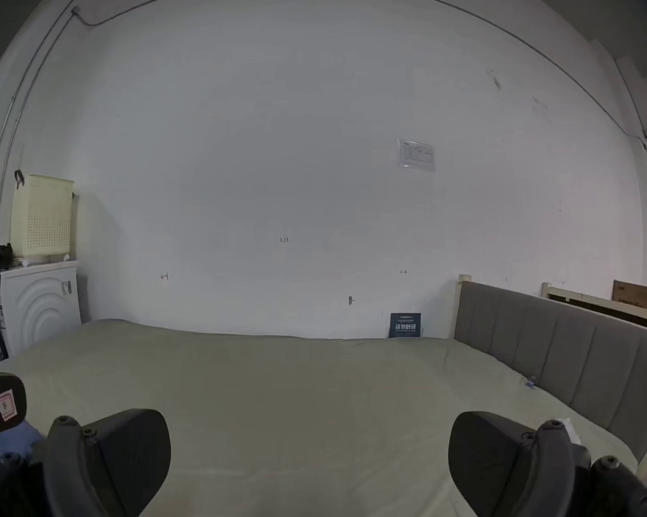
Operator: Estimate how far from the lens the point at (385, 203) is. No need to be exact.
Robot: Roughly 123 cm.
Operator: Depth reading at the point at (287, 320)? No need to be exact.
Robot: Roughly 119 cm.
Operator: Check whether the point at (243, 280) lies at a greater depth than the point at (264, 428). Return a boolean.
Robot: True
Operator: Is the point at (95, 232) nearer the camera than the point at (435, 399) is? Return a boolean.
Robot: False
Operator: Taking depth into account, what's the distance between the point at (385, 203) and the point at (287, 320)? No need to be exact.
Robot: Roughly 76 cm.
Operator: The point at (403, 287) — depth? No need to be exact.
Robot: Roughly 124 cm.
